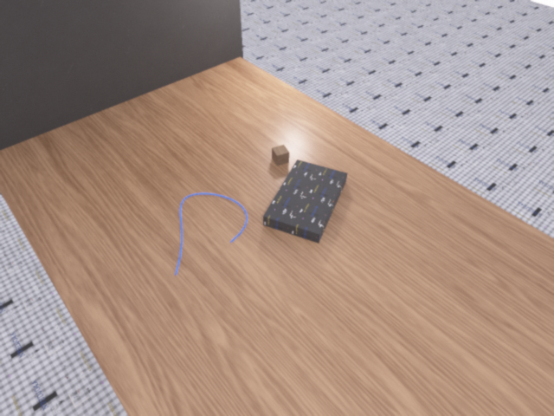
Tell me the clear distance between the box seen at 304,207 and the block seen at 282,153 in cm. Approximately 2.7 cm
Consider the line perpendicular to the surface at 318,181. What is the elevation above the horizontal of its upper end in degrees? Approximately 90°
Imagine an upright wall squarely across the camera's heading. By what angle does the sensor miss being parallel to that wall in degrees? Approximately 47°
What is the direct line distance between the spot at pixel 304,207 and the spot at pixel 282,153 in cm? Approximately 17.0 cm
